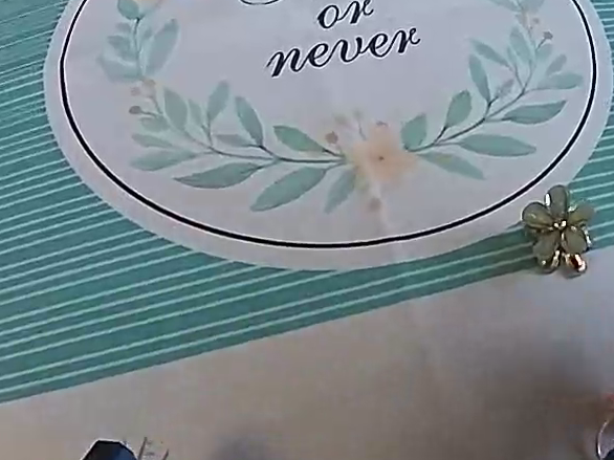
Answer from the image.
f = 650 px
Query: Where in the image can you see a flower brooch?
Result: (562, 224)
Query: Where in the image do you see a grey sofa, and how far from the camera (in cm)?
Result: Grey sofa not visible
